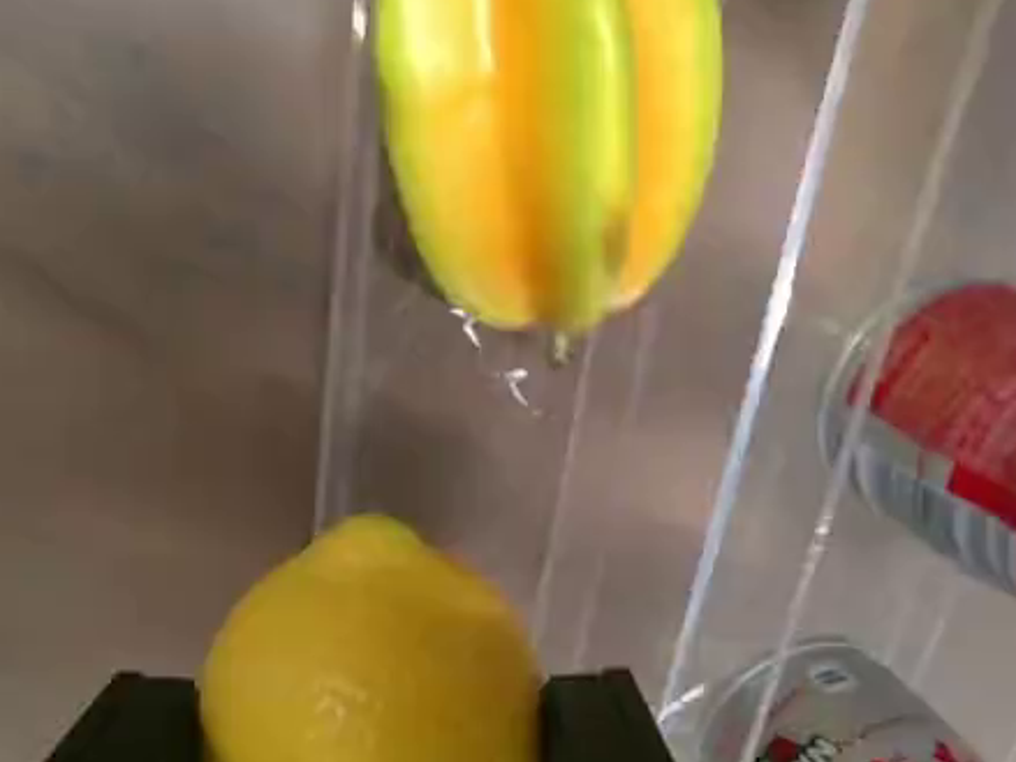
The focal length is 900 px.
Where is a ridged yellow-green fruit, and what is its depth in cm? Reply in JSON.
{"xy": [547, 10], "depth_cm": 15.6}
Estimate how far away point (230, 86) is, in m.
0.20
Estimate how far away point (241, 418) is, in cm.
23.5
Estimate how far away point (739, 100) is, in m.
0.23
